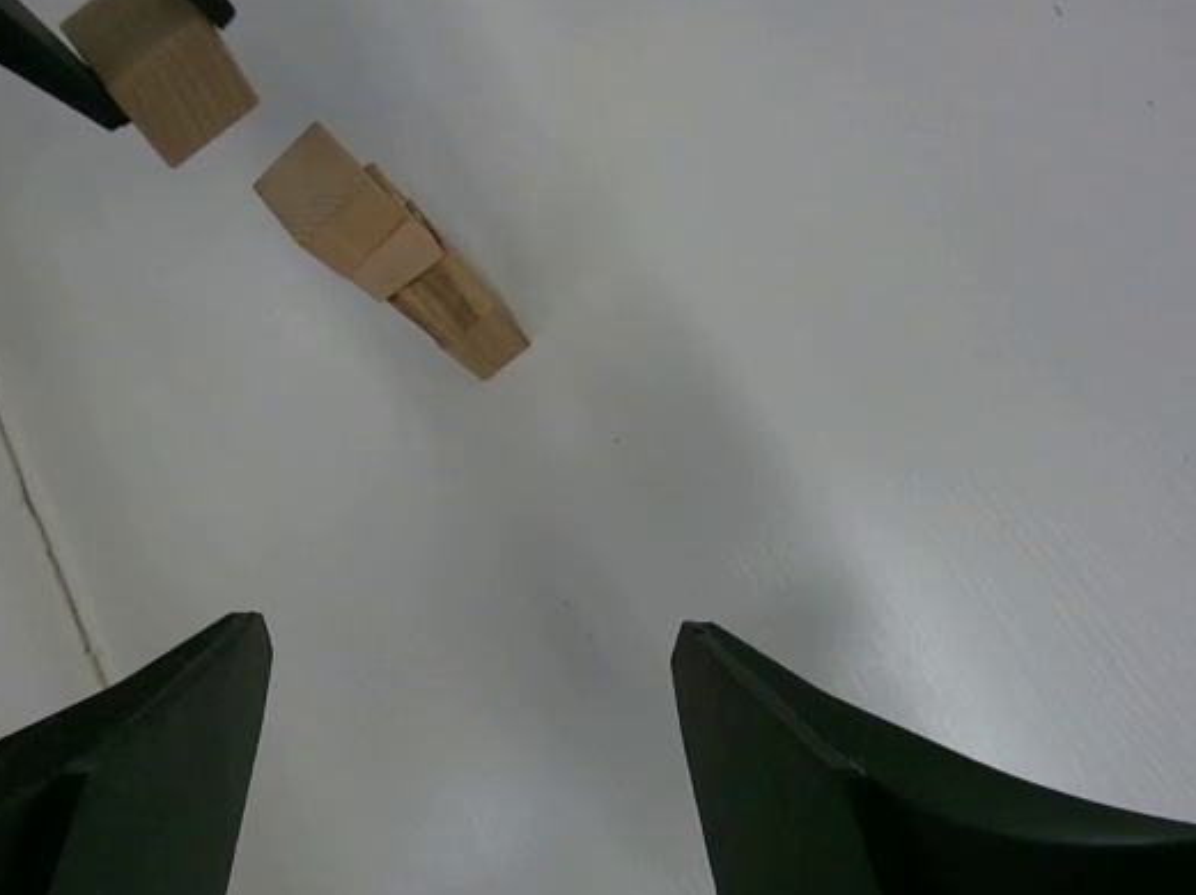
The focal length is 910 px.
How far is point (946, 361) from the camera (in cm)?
37.8
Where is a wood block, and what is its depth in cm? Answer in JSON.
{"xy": [154, 51], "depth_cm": 21.0}
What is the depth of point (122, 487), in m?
0.508
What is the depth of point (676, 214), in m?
0.422
